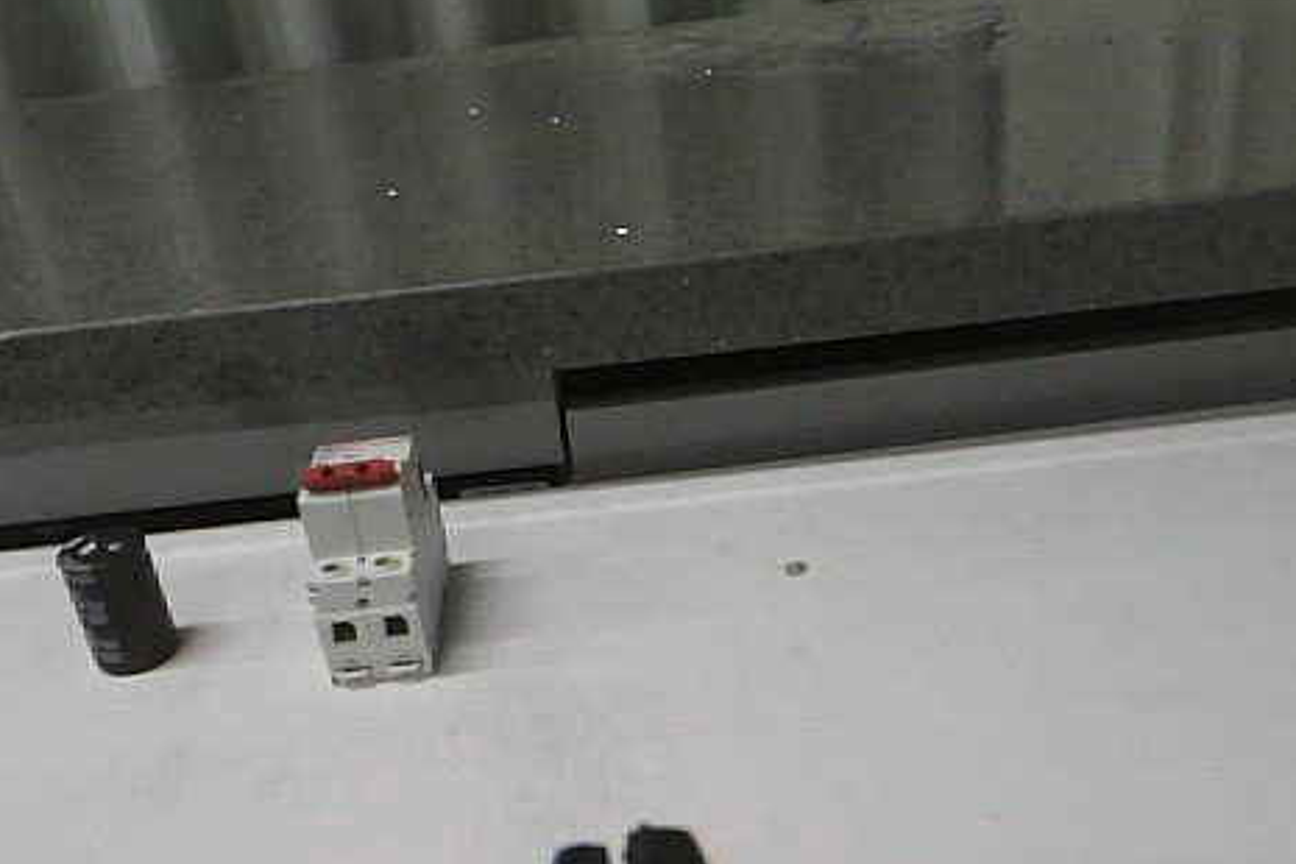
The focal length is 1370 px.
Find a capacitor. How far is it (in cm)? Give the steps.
Pixel: (121, 606)
Edge pixels: (93, 531), (144, 669)
Span in pixels = sqrt((144 - 93)**2 + (669 - 531)**2) = 147 px
Real span ~ 5.2 cm
Depth = focal length * real span / span in pixels = 1370 * 5.2 / 147 = 48.5 cm
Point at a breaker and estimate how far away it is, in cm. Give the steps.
Pixel: (372, 564)
Edge pixels: (362, 441), (390, 679)
Span in pixels = sqrt((390 - 362)**2 + (679 - 441)**2) = 240 px
Real span ~ 8.3 cm
Depth = focal length * real span / span in pixels = 1370 * 8.3 / 240 = 47.4 cm
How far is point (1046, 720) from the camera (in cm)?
40.9
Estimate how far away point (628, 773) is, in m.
0.411
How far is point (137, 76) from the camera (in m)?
1.088
